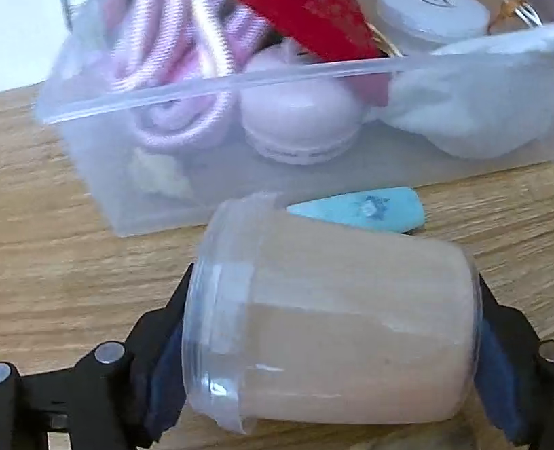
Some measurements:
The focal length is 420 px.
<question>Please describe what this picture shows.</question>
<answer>A translucent cylindrical container with pale contents lies on its side between the dark jaws of a gripper on a wooden surface, with a small blue object and a clear plastic bin of assorted items behind it.</answer>
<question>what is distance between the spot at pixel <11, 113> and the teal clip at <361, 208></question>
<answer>About 0.233 meters.</answer>
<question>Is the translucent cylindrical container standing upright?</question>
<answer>No, the container is lying on its side.</answer>
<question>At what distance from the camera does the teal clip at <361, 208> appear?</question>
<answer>About 0.167 meters.</answer>
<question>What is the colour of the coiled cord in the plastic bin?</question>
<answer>The coiled cord is pale pink or lilac.</answer>
